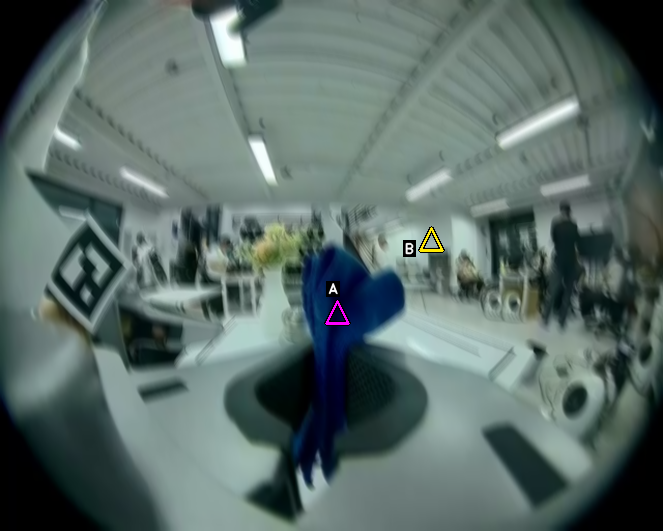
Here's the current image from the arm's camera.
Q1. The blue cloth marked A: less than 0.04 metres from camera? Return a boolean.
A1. false

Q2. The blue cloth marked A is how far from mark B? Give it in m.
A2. Best guess: 5.12 metres.

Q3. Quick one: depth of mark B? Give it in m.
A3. The camera is 4.21 metres from mark B.

